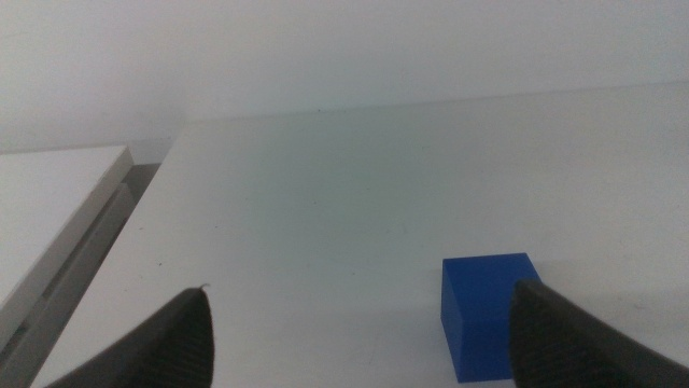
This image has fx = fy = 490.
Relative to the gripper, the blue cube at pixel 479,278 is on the right.
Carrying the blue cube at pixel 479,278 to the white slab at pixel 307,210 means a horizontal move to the left in the frame.
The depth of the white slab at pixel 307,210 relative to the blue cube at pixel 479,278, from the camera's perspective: farther.
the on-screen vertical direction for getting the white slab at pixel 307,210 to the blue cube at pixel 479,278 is down
